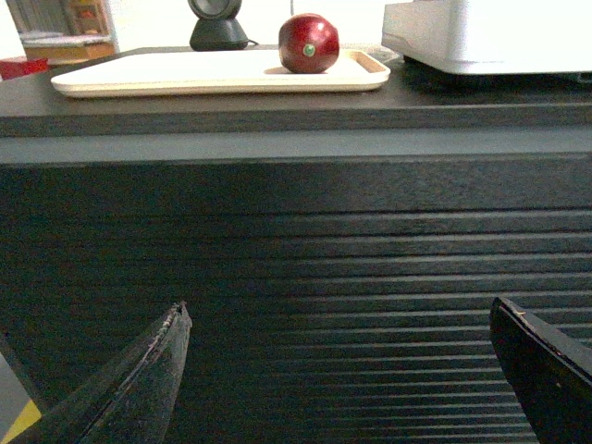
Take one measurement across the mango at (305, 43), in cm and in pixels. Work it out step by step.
True span ≈ 5.7 cm
Opposite edges: (278, 43), (339, 43)
Apparent span = 339 − 278 = 61 px
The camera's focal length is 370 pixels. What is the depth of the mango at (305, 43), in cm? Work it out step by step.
Distance = focal length × true span / apparent span = 370 × 5.7 / 61 = 34.6 cm
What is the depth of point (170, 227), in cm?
31.4
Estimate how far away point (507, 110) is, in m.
0.267
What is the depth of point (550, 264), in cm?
32.7
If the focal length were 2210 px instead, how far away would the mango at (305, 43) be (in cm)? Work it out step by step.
Distance = focal length × true span / apparent span = 2210 × 5.7 / 61 = 206.5 cm
